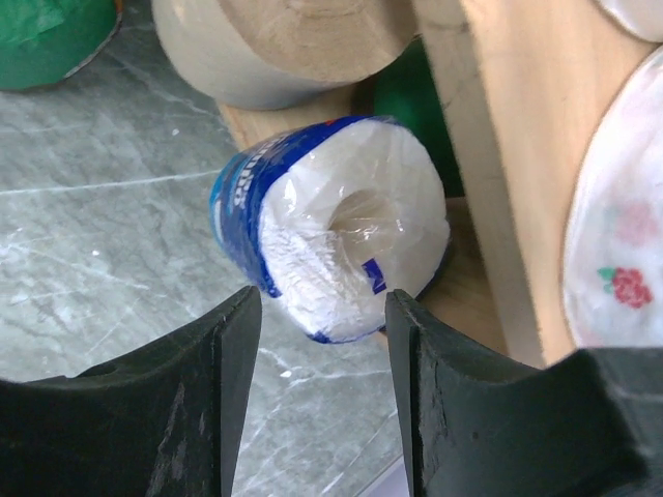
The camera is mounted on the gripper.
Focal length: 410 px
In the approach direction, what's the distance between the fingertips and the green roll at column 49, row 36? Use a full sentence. In the gripper's forward direction, the gap from the tips to the green roll at column 49, row 36 measures 4.2 in.
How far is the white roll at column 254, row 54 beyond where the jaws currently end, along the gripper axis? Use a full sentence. In the gripper's forward direction, the gap from the tips to the white roll at column 254, row 54 measures 3.0 in.
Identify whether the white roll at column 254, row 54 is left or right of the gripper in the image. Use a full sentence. From the hand's current position, the white roll at column 254, row 54 is to the left.
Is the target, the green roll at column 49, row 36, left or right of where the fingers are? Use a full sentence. To bring the tool in line with the green roll at column 49, row 36, nudge it left.
